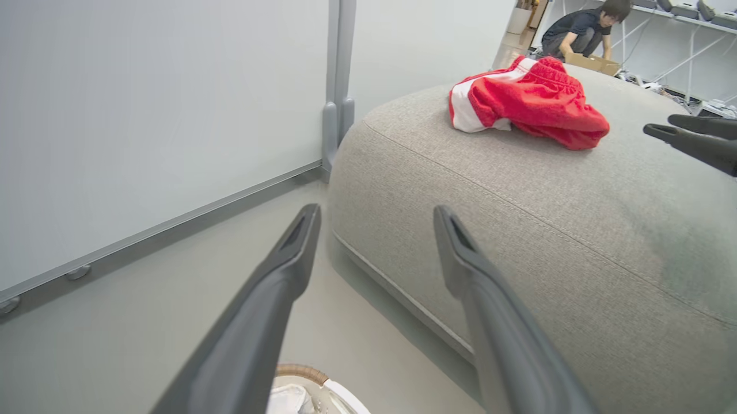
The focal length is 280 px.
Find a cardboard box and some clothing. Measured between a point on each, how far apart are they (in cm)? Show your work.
Cardboard box: pixel (605, 65), depth ≈ 193.2 cm
Clothing: pixel (528, 95), depth ≈ 32.6 cm
Gap across the image ≈ 171.1 cm
Depth gap = 193.2 − 32.6 = 160.6 cm
Straight-line distance = √(gap across the image² + depth gap²) = √(171.1² + 160.6²) = 234.7 cm
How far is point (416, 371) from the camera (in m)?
0.461
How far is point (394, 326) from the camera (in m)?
0.516
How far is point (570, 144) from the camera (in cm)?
34.8
